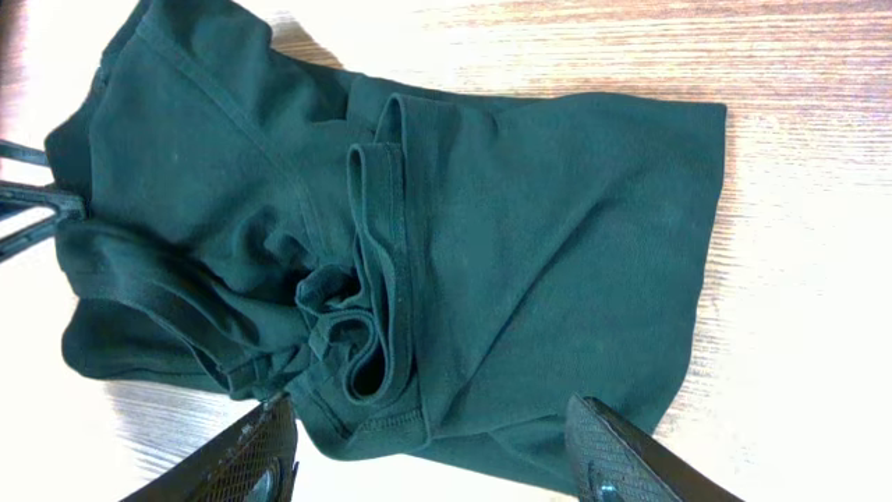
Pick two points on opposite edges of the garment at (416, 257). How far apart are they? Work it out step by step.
Physical size ≈ 34.4 cm
Endpoints: (55, 181), (694, 317)
Size in pixels = √((694 - 55)² + (317 - 181)²) = 653 px
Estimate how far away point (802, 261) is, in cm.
20.2
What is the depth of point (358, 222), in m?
0.211
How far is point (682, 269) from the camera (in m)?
0.191
